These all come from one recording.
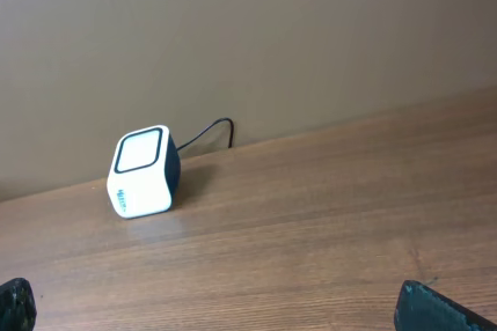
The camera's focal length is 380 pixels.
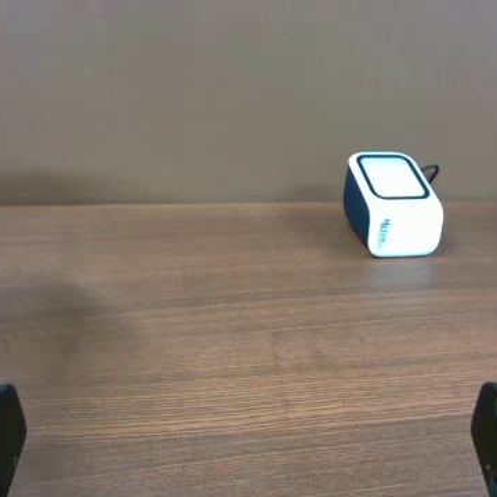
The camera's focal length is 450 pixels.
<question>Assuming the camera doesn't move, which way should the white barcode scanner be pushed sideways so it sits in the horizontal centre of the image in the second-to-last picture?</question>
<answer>right</answer>
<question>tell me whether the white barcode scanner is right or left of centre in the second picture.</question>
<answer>right</answer>
